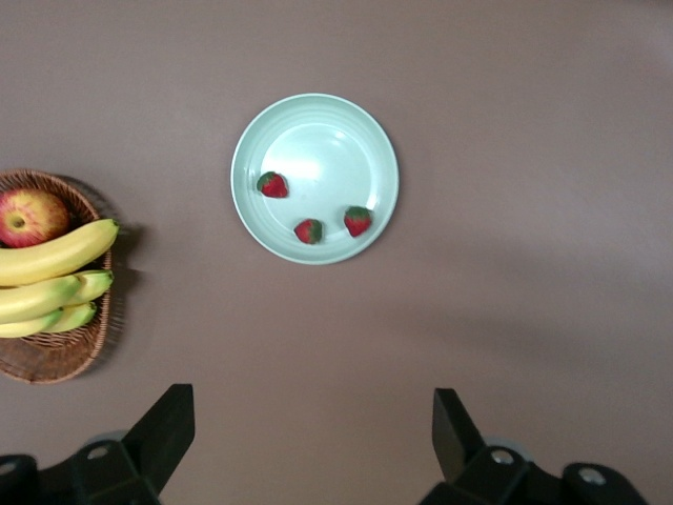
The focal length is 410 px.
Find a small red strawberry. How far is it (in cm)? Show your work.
Position in the image: (271, 184)
Opposite edges: (257, 184), (285, 184)
Apparent size = 285 − 257 = 28 px
Actual size ≈ 3.3 cm
Depth = focal length × actual size ÷ apparent size = 410 × 3.3 ÷ 28 = 48.3 cm
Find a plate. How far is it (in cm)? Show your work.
Position in the image: (317, 139)
Opposite edges: (314, 94), (314, 264)
Apparent size = 264 − 94 = 170 px
Actual size ≈ 20.0 cm
Depth = focal length × actual size ÷ apparent size = 410 × 20.0 ÷ 170 = 48.2 cm
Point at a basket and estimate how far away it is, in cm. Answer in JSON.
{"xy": [40, 358], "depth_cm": 55.0}
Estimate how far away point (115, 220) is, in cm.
52.8
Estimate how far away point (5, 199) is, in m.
0.462
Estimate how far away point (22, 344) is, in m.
0.553
